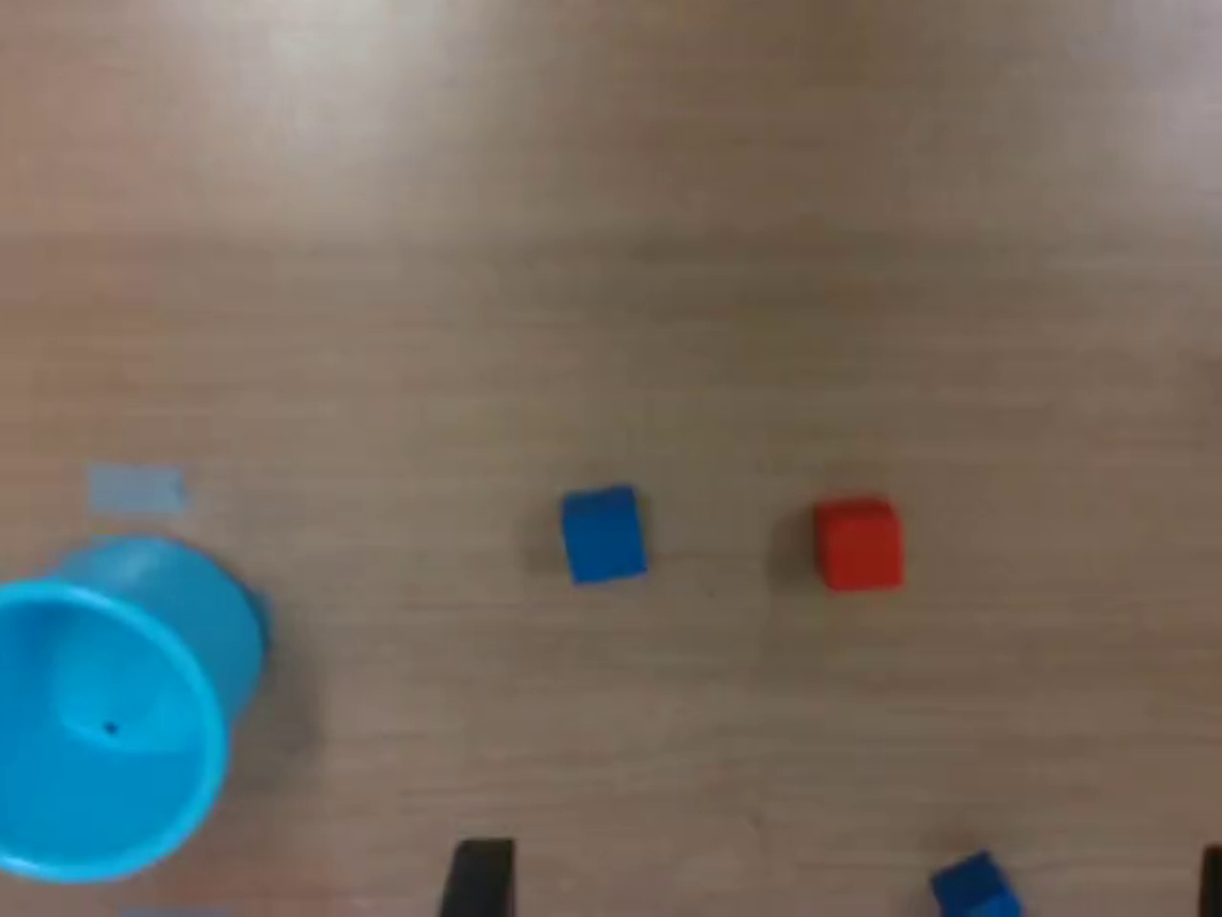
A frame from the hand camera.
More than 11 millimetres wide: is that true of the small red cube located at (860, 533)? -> yep
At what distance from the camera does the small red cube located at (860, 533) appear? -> About 39.2 centimetres from the camera.
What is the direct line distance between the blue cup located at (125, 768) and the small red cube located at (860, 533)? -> Just about 26.7 centimetres.
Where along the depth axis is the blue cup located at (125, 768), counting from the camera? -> Maybe 41.1 centimetres.
